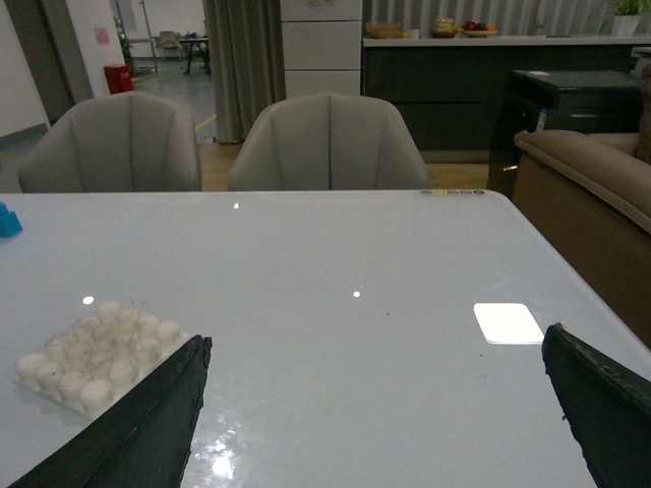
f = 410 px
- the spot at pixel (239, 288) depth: 22.7 inches
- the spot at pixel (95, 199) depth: 34.4 inches
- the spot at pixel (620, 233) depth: 42.6 inches
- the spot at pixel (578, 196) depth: 50.0 inches
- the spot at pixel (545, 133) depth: 60.7 inches
